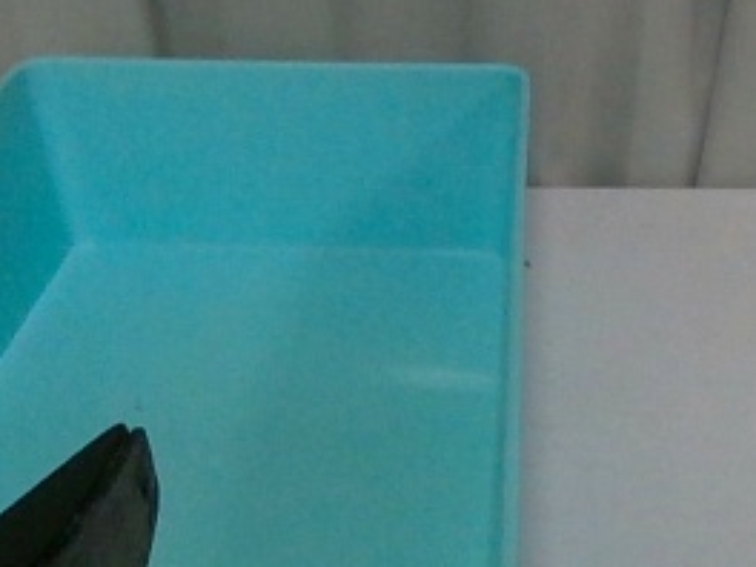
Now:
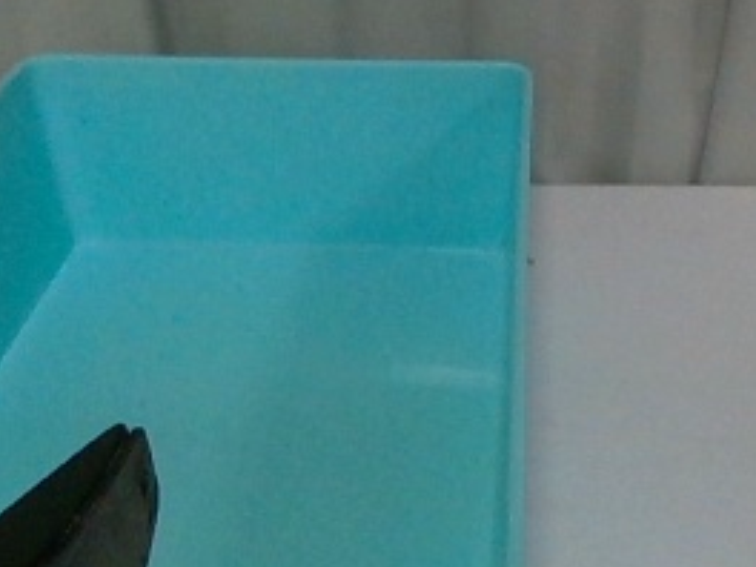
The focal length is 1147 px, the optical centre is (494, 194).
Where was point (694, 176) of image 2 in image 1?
[692, 178]
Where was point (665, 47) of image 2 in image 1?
[663, 49]
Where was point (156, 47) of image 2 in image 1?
[153, 49]
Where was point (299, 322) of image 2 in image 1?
[296, 325]
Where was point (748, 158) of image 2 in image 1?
[747, 161]
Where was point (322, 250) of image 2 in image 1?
[319, 253]
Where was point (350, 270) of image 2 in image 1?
[348, 273]
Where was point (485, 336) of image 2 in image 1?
[483, 339]
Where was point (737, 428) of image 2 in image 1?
[735, 431]
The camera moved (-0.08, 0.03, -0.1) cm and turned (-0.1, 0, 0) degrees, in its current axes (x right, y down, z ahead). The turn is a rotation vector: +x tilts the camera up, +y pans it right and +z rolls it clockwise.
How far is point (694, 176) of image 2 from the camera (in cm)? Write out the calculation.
In image 1: (692, 178)
Lens distortion: small
Corrected for the turn = (692, 178) rotated by (0.1, 0, 0) degrees = (692, 176)
Disparity in x = 692 − 694 = -2 px, too small to triangulate
Depth by eye ≈ 64.8 cm
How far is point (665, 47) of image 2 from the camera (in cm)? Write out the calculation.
In image 1: (663, 49)
Lens distortion: small
Corrected for the turn = (663, 49) rotated by (0.1, 0, 0) degrees = (663, 47)
Disparity in x = 663 − 665 = -2 px, too small to triangulate
Depth by eye ≈ 59.4 cm
